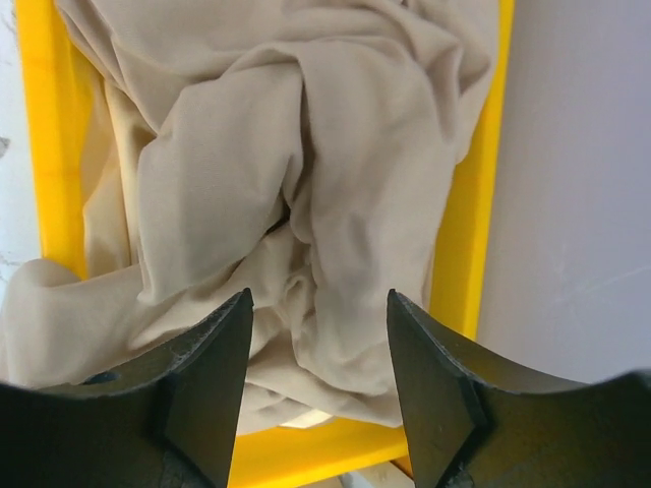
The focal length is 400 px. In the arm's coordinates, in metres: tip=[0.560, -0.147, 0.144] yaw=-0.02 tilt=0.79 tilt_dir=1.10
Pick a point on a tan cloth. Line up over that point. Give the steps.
Tan cloth: pixel (331, 111)
Going straight down, the gripper lands at: (287, 279)
Gap right in the picture ≈ 0.008 m
Gap up in the picture ≈ 0.069 m
Picture right, in the arm's axes = (cos(yaw), sin(yaw)) = (cos(-0.02), sin(-0.02)) = (1.000, -0.020)
Picture up, in the arm's axes = (-sin(yaw), cos(yaw)) = (0.020, 1.000)
Move = gap right × picture right + gap up × picture up = 0.008 × (1.000, -0.020) + 0.069 × (0.020, 1.000) = (0.009, 0.069) m
New position = tip + move = (0.560, -0.147) + (0.009, 0.069) = (0.569, -0.078) m
Distance to move = √(0.009² + 0.069²) = 0.070 m
Already lined up (within 0.02 m)? 0.070 ≥ 0.02, so no
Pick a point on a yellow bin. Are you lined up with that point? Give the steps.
Yellow bin: pixel (277, 458)
Going straight down, the gripper lands at: (287, 279)
Gap right in the picture ≈ 0.007 m (as if seen from straight overhead; perspective puts the point's pixel left of the landing spot)
Gap up in the picture ≈ -0.126 m
Picture right, in the arm's axes = (cos(yaw), sin(yaw)) = (cos(-0.02), sin(-0.02)) = (1.000, -0.020)
Picture up, in the arm's axes = (-sin(yaw), cos(yaw)) = (0.020, 1.000)
Move = gap right × picture right + gap up × picture up = 0.007 × (1.000, -0.020) + (-0.126) × (0.020, 1.000) = (0.004, -0.126) m
New position = tip + move = (0.560, -0.147) + (0.004, -0.126) = (0.564, -0.273) m
Distance to move = √(0.004² + (-0.126)²) = 0.126 m
Lined up (within 0.02 m)? 0.126 ≥ 0.02, so no
